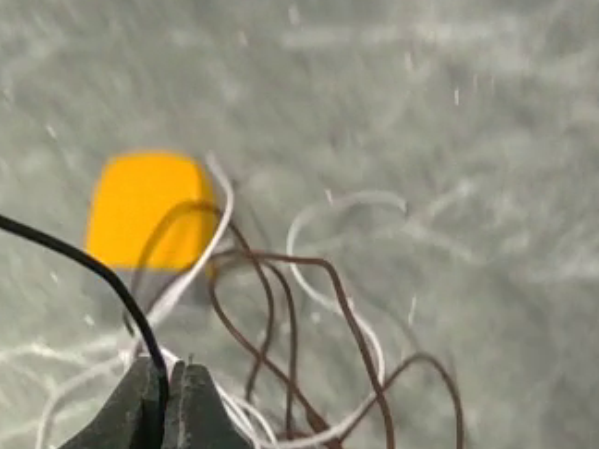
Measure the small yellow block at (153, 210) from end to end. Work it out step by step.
True size ≈ 4.5 cm
Edges: (90, 208), (214, 213)
Size in the image = √((214 − 90)² + (213 − 208)²) = 124 px
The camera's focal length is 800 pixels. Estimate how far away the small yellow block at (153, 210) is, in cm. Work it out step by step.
Distance = focal length × true size / size in the image = 800 × 4.5 / 124 = 29.0 cm
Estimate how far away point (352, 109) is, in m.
0.284
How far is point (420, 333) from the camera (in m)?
0.266
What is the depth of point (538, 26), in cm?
26.8
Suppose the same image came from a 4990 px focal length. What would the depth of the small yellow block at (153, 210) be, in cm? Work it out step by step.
Distance = focal length × true size / size in the image = 4990 × 4.5 / 124 = 181.1 cm
